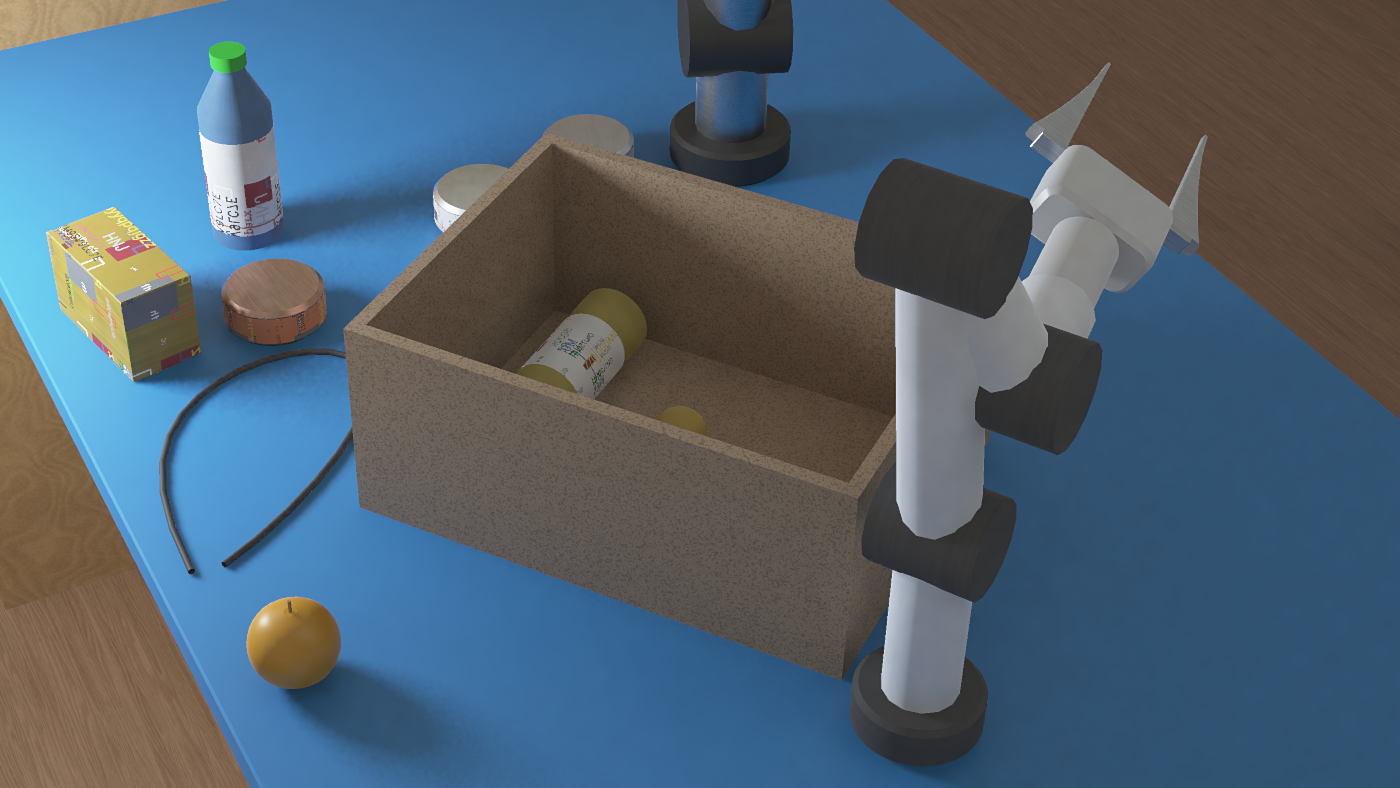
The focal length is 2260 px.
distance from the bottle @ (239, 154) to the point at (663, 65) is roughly 0.50 meters
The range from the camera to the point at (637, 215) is 1.82 meters.
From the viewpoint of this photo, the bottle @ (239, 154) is 1.93 meters away.
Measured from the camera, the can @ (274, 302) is 1.87 meters away.
